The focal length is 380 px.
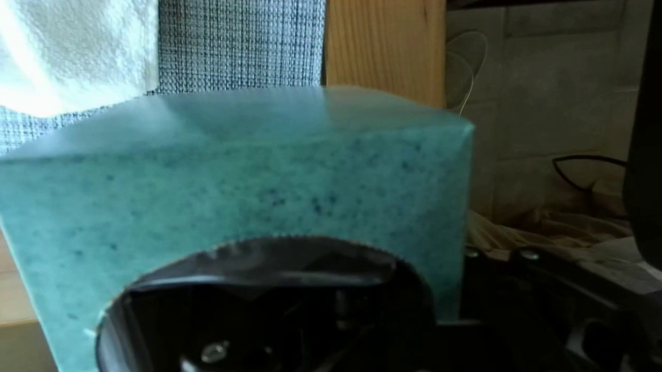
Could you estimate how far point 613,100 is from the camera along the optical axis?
1005 millimetres

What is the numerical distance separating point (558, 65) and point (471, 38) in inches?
9.78

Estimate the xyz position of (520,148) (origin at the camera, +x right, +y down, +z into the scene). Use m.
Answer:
(0.508, -0.100, 1.018)

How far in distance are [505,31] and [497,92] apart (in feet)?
0.460

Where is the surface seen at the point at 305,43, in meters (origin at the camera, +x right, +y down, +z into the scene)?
(-0.016, -0.090, 0.242)

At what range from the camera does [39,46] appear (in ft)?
0.622

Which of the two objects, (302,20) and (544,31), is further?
(544,31)

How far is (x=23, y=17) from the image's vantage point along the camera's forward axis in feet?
0.609

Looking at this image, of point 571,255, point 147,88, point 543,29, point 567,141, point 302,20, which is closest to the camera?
point 147,88

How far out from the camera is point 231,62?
0.782 ft

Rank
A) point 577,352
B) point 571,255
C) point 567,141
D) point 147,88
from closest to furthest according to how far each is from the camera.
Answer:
1. point 577,352
2. point 147,88
3. point 571,255
4. point 567,141

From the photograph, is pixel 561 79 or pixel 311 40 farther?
pixel 561 79

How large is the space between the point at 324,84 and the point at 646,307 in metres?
0.203

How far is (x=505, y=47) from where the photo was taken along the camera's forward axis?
921mm

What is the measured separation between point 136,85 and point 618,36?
1146mm

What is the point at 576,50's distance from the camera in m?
0.944

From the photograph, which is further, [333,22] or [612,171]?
[612,171]

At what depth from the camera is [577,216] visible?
3.352 feet

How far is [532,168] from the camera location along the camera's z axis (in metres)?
1.043

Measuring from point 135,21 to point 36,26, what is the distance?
4.5 cm

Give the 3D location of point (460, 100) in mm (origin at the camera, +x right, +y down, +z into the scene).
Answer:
(322, -214, 949)

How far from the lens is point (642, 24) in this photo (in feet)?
3.089

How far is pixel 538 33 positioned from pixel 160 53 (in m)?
0.958
